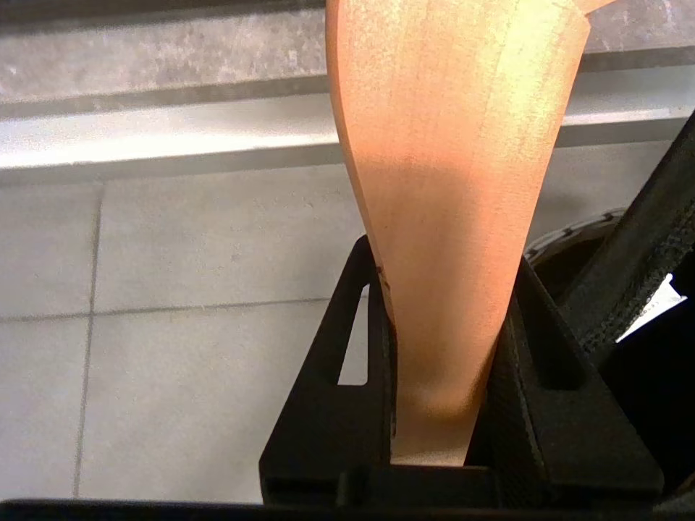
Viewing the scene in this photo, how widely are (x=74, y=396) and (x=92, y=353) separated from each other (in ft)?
0.248

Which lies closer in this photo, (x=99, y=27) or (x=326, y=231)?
(x=99, y=27)

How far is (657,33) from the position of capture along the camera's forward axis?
1.715ft

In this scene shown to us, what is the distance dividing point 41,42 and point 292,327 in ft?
1.673

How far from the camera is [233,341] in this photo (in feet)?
2.636

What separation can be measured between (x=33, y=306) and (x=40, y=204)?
0.185 m

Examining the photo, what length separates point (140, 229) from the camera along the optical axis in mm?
867

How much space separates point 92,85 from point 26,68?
0.290 feet

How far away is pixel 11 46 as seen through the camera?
2.073 ft

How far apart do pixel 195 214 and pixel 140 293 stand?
16.5 cm

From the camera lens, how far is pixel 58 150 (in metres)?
0.803

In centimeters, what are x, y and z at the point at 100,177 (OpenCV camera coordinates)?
(-43.3, -14.7, 87.5)

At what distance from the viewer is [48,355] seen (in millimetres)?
848

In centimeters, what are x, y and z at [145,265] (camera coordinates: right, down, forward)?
(-34.8, 0.8, 85.3)

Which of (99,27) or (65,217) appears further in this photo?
(65,217)

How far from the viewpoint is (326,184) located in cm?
83.4

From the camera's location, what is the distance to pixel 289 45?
0.584 meters

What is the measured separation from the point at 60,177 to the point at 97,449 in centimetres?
47.1

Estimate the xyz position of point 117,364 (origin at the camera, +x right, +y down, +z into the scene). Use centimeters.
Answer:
(-38.3, 17.5, 82.6)

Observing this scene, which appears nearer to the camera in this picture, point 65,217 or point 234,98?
point 234,98

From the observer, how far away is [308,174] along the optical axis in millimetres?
840
